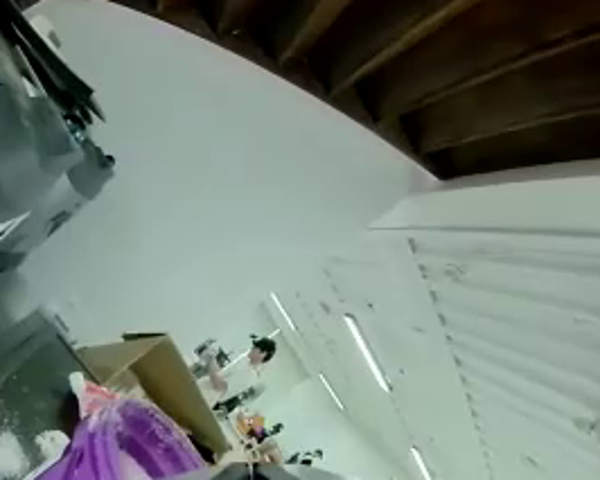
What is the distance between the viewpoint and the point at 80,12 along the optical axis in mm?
1184

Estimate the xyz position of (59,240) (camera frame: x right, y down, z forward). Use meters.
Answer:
(-0.995, -0.029, 1.214)

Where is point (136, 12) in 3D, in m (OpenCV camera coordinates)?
(-0.666, -1.028, 1.276)

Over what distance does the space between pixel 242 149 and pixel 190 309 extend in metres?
0.769

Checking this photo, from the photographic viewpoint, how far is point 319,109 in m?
1.619

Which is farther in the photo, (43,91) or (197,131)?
(197,131)

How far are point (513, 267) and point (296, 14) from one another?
185.3 cm

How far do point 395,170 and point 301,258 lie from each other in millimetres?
702

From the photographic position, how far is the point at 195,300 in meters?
1.489

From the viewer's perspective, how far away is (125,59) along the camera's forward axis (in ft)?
4.192

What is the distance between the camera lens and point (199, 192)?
4.736 feet

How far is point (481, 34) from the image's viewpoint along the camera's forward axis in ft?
3.488

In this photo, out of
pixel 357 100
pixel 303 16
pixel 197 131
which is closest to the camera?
pixel 303 16

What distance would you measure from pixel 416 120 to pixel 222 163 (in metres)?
1.011

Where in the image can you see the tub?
(100, 447)

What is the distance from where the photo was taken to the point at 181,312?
4.811ft

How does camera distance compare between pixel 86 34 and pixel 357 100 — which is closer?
pixel 86 34

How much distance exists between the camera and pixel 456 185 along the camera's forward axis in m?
1.775
